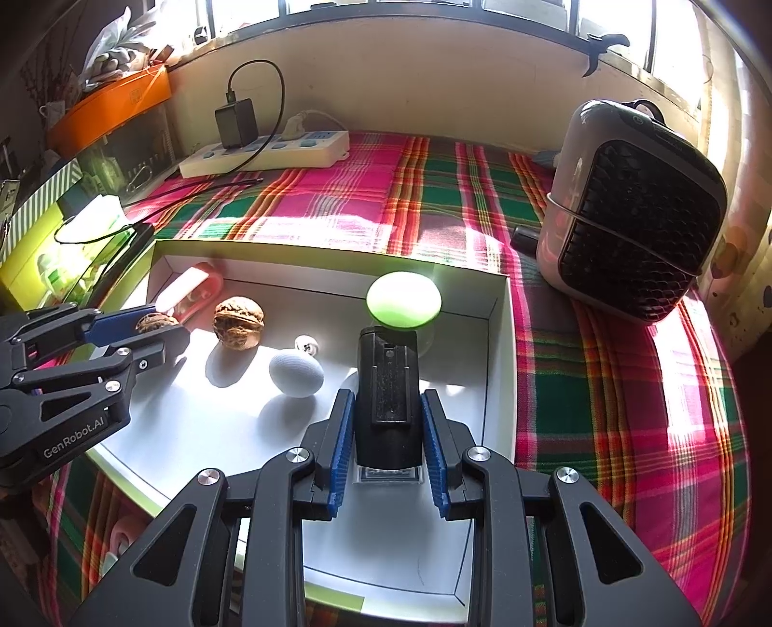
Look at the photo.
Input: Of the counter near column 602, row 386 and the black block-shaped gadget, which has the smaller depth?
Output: the black block-shaped gadget
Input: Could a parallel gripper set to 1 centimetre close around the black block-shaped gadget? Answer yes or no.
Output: no
